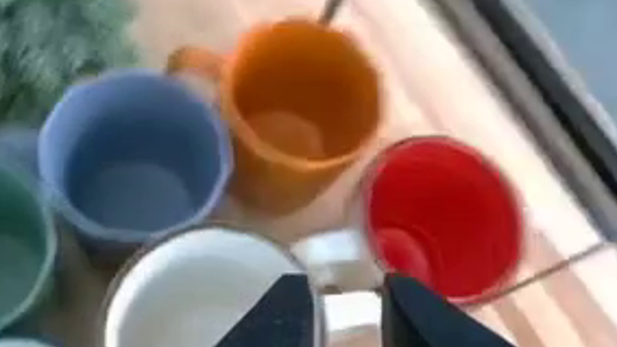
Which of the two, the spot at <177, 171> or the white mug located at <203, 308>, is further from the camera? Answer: The spot at <177, 171>
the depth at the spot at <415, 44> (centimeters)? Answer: 56.7 centimeters
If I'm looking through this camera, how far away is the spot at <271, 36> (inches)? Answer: 14.9 inches
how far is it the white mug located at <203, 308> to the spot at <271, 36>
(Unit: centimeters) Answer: 15.2 centimeters
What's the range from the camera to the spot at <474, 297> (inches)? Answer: 13.2 inches
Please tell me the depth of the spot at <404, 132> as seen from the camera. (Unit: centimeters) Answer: 53.4 centimeters
